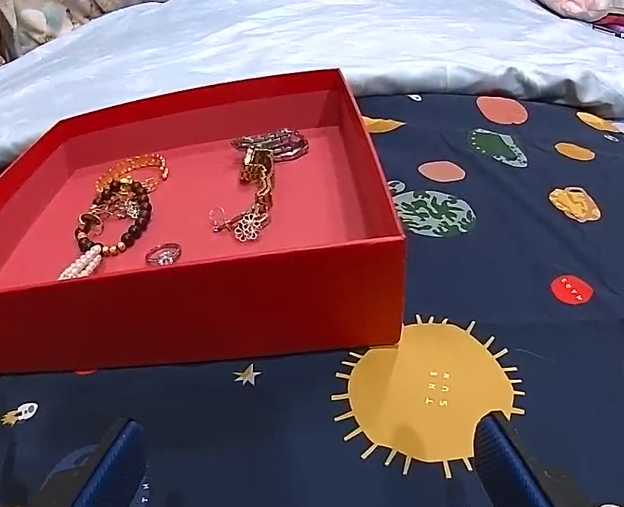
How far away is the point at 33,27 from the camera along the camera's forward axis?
3.179ft

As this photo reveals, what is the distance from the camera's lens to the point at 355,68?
1.311 feet

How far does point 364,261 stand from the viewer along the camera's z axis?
15.3cm

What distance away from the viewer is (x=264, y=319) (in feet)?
0.55

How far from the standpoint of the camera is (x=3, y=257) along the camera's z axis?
26.2 centimetres

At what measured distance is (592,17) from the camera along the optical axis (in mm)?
711

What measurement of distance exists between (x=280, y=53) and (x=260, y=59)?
0.03 meters

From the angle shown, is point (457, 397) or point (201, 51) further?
point (201, 51)

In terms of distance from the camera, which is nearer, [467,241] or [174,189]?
[467,241]

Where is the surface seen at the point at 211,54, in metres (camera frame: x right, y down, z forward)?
(-0.115, -0.234, 0.501)

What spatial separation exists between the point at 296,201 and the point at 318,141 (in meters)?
0.09

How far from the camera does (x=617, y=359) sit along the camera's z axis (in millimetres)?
160

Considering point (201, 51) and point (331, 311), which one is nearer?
point (331, 311)

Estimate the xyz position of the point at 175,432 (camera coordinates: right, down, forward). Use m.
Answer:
(-0.051, 0.065, 0.158)

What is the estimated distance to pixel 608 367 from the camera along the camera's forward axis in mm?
158

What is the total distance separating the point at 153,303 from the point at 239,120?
23.5 cm

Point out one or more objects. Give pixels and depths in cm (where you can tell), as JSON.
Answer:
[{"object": "red box", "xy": [174, 317], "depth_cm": 16.5}, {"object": "dark bead bracelet", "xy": [114, 227]}, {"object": "ring", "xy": [164, 253]}, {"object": "metal chain watch", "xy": [260, 171]}]

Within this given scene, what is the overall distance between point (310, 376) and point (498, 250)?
0.12 meters
